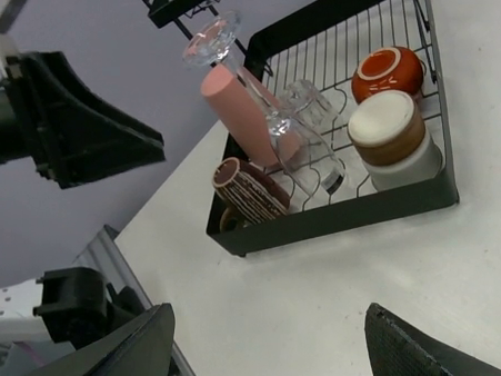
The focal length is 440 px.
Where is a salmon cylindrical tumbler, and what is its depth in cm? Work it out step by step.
Location: (226, 95)
Edges: (210, 72), (277, 164)
Apparent size = √((277 - 210)² + (164 - 72)²) = 114 px
Physical size ≈ 14.4 cm
Depth = focal length × physical size / apparent size = 440 × 14.4 / 114 = 55.6 cm
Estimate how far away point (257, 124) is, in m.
0.556
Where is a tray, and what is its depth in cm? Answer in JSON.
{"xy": [371, 13], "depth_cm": 67.4}
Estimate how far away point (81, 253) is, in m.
0.820
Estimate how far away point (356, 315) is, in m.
0.449
